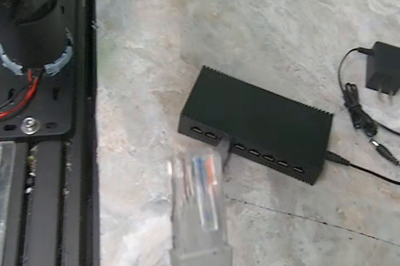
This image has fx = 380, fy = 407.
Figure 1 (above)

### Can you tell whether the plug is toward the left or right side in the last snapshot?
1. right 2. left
1.

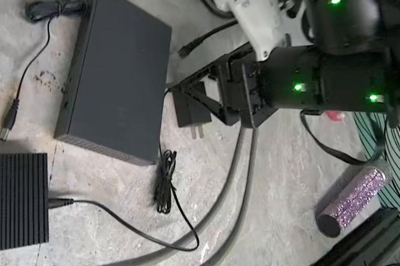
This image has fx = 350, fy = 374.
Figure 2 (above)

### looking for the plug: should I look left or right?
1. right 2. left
2.

